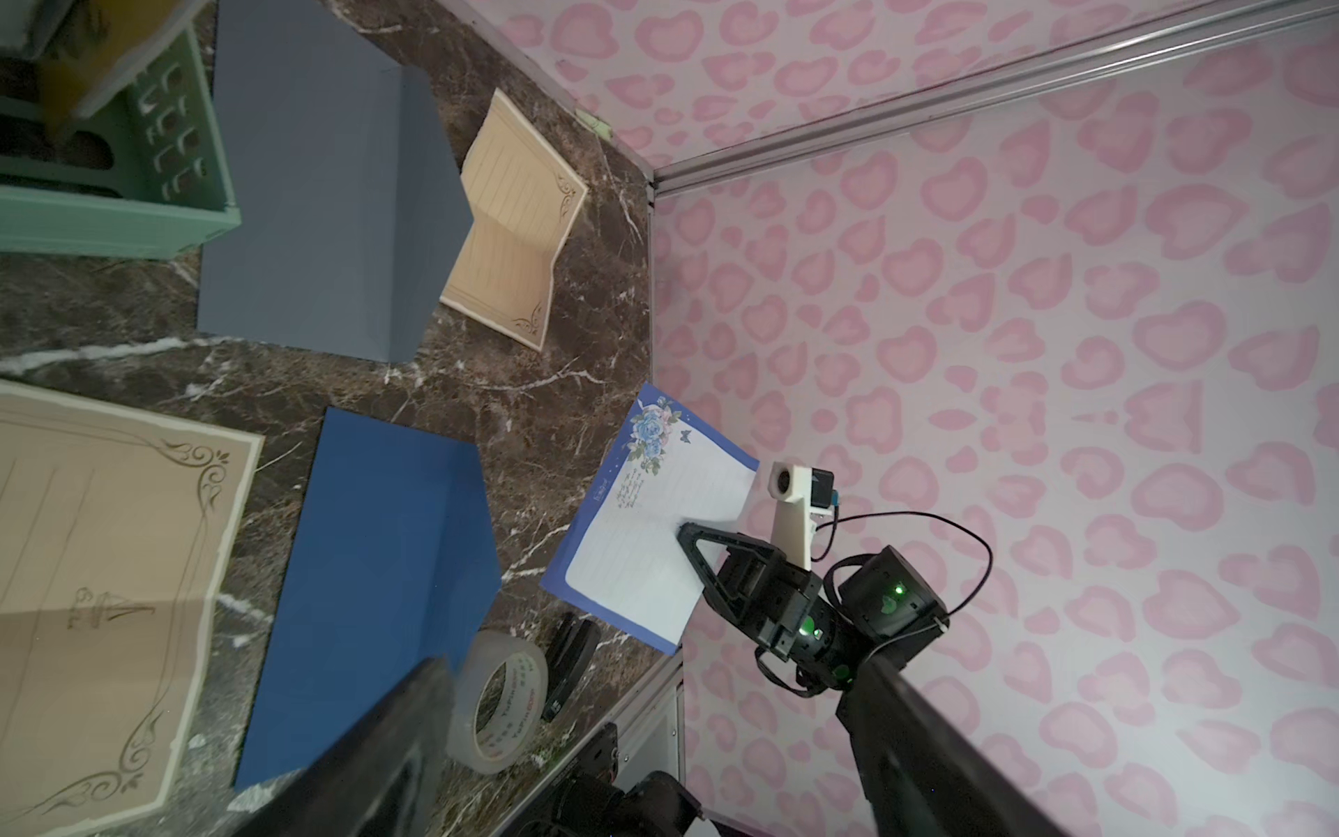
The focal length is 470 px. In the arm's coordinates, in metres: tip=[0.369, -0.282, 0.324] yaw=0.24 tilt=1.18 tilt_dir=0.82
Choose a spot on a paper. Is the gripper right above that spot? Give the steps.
Paper: at (653, 552)
Going straight down, the gripper lands at: (105, 547)
Gap right in the picture ≈ 0.241 m
Gap up in the picture ≈ -0.031 m
Picture right, in the arm's axes = (cos(yaw), sin(yaw)) = (cos(0.24), sin(0.24)) = (0.971, 0.238)
Picture up, in the arm's axes = (-sin(yaw), cos(yaw)) = (-0.238, 0.971)
Move = gap right * picture right + gap up * picture up = 0.241 * (0.971, 0.238) + (-0.031) * (-0.238, 0.971) = (0.241, 0.027) m
Target = tip + move = (0.369, -0.282) + (0.241, 0.027) = (0.610, -0.255) m
Length of the move = sqrt(0.241^2 + 0.027^2) = 0.243 m
Lined up (within 0.02 m)? 0.243 >= 0.02, so no
